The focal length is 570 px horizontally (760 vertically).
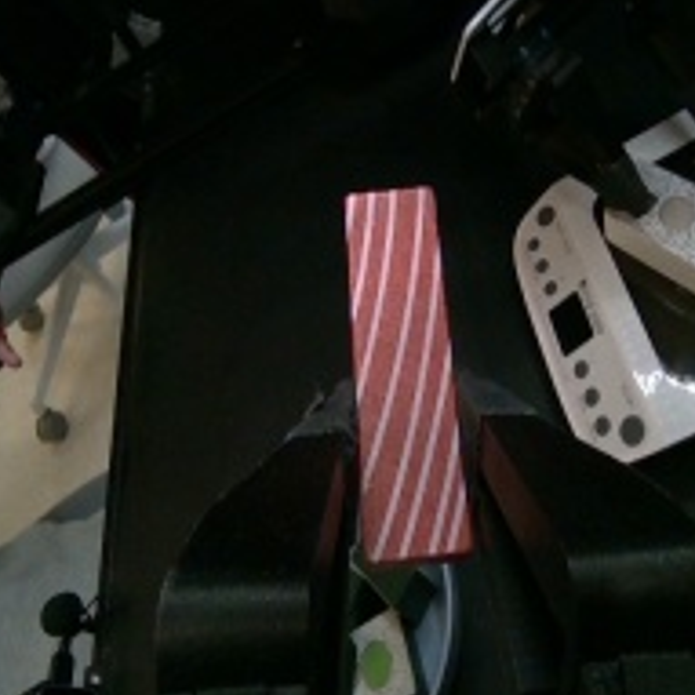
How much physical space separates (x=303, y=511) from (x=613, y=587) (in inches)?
1.73

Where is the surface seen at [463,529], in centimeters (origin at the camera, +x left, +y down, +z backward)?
(-2.4, 2.8, -11.8)

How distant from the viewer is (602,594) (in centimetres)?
7.0

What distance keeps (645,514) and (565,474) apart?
0.046ft

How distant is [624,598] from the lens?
0.069 meters

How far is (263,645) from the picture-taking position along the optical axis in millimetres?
72

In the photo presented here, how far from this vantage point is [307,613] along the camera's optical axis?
0.235ft

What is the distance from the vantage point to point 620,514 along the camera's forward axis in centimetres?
7.8

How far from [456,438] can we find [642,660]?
5.7 cm

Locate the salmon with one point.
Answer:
(398, 351)

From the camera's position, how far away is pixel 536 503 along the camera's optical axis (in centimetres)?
8.4

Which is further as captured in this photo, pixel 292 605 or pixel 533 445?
pixel 533 445

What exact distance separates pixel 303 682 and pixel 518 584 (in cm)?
5.3

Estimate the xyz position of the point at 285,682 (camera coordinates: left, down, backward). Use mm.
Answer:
(8, 31, -72)

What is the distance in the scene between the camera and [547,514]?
0.266ft

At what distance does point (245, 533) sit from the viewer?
0.274 feet
